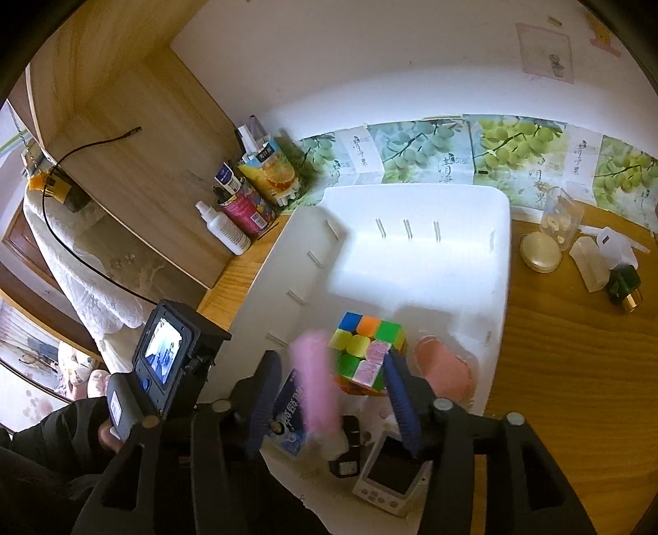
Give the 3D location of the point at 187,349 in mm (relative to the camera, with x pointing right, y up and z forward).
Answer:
(-103, -42, 155)

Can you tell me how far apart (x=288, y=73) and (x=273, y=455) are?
20.61 inches

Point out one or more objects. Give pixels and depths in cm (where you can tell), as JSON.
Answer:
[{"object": "single white bin", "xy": [499, 288]}, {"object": "screen", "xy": [391, 473], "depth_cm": 15.9}, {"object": "wooden tabletop", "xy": [567, 370]}]

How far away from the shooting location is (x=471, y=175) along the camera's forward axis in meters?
0.319

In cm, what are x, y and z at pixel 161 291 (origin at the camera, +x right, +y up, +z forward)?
(-35.6, -0.2, 44.3)

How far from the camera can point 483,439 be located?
0.199 feet

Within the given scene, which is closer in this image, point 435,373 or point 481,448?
point 481,448

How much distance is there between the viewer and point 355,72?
257 mm

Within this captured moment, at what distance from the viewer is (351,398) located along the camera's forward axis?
9.36 inches

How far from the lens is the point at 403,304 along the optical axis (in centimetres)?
27.1

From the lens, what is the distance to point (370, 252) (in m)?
0.328

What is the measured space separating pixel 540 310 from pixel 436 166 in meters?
0.271

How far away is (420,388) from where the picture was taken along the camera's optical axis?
0.083 metres

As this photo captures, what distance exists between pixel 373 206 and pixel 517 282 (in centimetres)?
19.0

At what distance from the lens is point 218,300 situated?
0.426m

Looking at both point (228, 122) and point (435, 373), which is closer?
point (435, 373)

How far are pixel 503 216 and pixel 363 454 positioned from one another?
0.249 meters

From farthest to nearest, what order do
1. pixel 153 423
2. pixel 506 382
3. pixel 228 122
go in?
pixel 228 122, pixel 506 382, pixel 153 423
